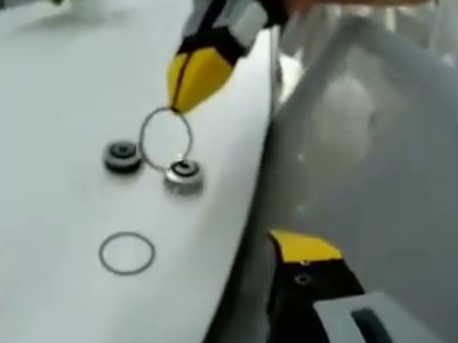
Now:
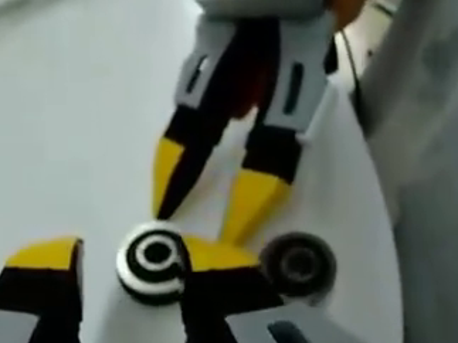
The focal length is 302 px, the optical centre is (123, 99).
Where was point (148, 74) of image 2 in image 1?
[147, 84]
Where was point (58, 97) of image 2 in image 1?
[91, 87]
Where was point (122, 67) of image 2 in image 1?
[134, 78]
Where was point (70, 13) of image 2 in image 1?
[107, 36]
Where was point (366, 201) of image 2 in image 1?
[245, 164]
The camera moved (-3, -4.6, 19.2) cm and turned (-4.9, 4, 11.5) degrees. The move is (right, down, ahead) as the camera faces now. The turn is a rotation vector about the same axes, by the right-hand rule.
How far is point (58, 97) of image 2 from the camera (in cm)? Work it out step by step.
In image 1: (91, 87)
Lens distortion: small
Corrected for the turn = (91, 87) rotated by (4.9, -4, -11.5) degrees = (65, 70)
Parallax in y = 70 - 97 = -27 px
Pixels from centre = 70 - 99 = -29 px
Depth = (focal length × move down - pixels from centre × move ahead) / parallax = (302 × (-4.6) - (-29) × 19.2) / (-27) = (-1389.2 - (-556.8)) / (-27) = -832.4 / (-27) = 30.8 cm
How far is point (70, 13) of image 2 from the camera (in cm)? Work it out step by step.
In image 1: (107, 36)
Lens distortion: small
Corrected for the turn = (107, 36) rotated by (4.9, -4, -11.5) degrees = (70, 15)
Parallax in y = 15 - 13 = 2 px, too small to triangulate
Depth by eye ≈ 57.3 cm
